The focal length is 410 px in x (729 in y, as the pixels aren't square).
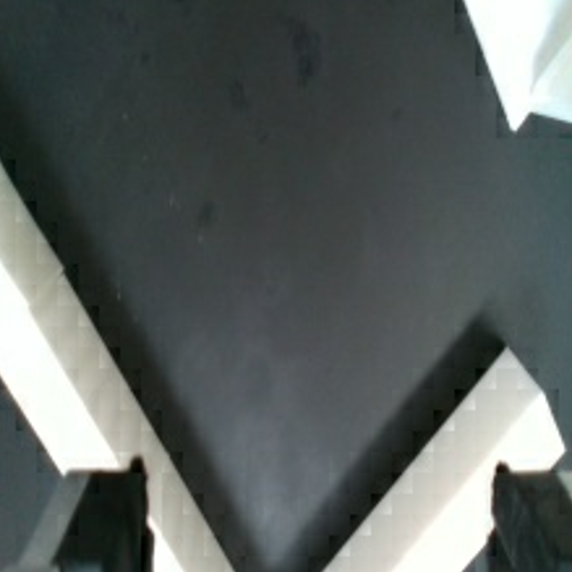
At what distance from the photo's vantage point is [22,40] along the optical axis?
0.573ft

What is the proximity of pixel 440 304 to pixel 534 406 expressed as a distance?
0.151 feet

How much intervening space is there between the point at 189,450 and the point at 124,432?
0.109 feet

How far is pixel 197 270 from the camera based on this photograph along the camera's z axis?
0.634 ft

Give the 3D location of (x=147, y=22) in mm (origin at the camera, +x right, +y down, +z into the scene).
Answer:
(-58, -63, 175)

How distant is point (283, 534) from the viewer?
0.716ft

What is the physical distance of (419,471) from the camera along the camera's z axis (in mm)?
207

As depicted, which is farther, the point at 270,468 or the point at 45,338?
the point at 270,468

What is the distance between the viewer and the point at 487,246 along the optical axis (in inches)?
7.70

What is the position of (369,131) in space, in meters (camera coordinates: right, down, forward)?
(0.038, -0.039, 0.185)

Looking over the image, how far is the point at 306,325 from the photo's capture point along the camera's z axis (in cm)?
20.0

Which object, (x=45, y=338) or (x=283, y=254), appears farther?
(x=283, y=254)

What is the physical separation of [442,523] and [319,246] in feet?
0.29

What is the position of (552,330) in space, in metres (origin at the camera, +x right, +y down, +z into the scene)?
(0.132, 0.012, 0.203)

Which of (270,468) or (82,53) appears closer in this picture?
(82,53)

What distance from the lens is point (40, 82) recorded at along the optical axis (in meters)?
0.18

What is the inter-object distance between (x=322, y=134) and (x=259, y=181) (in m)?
0.03

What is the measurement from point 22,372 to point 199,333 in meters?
0.07

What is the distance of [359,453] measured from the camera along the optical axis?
0.21m

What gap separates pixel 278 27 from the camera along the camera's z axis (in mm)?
177

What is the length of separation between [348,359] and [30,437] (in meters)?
0.16
